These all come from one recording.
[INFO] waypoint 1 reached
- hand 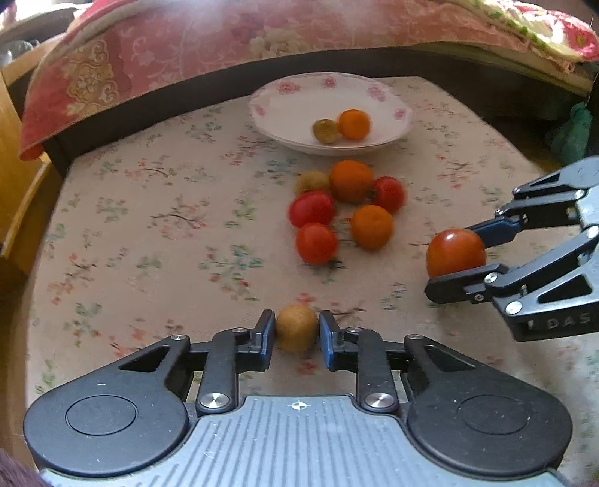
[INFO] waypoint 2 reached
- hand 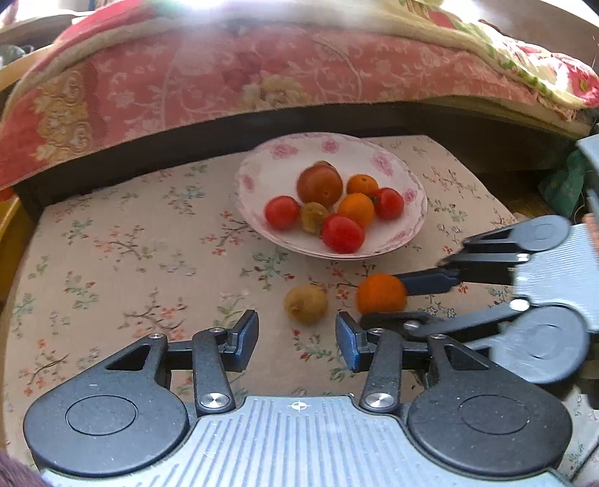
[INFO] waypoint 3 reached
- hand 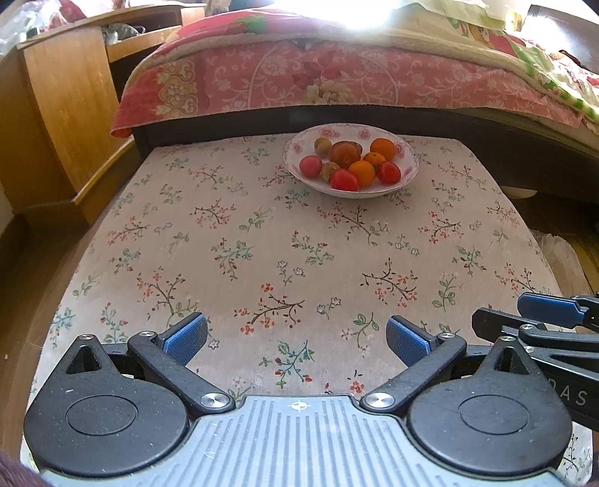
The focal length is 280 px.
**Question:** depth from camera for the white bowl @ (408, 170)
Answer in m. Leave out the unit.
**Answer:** 0.333

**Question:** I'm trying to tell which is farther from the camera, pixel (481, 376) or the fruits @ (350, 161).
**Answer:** fruits @ (350, 161)

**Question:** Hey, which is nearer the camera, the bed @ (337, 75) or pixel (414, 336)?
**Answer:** pixel (414, 336)

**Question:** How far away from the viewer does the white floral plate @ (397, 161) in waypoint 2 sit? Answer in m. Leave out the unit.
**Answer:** 0.276

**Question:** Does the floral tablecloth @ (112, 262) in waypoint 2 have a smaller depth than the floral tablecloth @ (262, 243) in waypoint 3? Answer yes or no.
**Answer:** Yes

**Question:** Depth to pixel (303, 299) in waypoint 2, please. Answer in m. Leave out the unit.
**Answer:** 0.185

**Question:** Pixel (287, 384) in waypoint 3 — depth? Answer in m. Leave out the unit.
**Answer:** 0.198

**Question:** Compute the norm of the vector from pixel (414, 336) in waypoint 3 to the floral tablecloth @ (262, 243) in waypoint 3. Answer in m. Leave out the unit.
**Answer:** 0.210

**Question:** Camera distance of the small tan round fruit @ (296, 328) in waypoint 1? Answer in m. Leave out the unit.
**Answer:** 0.142

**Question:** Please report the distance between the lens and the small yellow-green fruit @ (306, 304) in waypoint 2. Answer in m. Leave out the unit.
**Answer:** 0.184

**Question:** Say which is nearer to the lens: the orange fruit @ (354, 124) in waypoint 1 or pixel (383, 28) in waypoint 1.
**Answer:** orange fruit @ (354, 124) in waypoint 1

